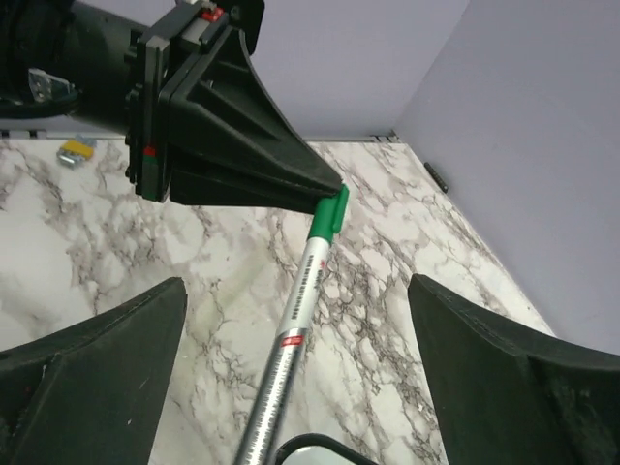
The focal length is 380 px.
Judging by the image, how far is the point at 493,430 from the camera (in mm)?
83

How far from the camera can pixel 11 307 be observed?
352mm

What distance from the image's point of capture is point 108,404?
0.298 feet

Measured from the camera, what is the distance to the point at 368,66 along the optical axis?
2.239 ft

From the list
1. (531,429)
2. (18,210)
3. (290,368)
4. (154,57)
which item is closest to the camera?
(531,429)

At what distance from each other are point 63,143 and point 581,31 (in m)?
0.727

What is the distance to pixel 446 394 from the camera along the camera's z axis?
0.358ft

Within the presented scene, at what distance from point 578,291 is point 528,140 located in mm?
250

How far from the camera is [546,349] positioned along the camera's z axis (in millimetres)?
76

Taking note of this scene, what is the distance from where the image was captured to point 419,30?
0.666m

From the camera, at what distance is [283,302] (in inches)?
18.15

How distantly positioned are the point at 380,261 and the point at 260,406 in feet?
1.535

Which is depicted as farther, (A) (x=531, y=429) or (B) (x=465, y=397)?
(B) (x=465, y=397)

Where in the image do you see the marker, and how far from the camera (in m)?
(308, 282), 0.144 m

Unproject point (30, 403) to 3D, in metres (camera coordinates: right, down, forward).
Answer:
(-0.050, 0.030, 0.067)

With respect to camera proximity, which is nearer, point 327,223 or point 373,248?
point 327,223

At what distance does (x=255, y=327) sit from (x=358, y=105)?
50.9 centimetres

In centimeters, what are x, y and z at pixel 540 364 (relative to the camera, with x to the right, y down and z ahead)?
(4.1, 2.3, 6.7)
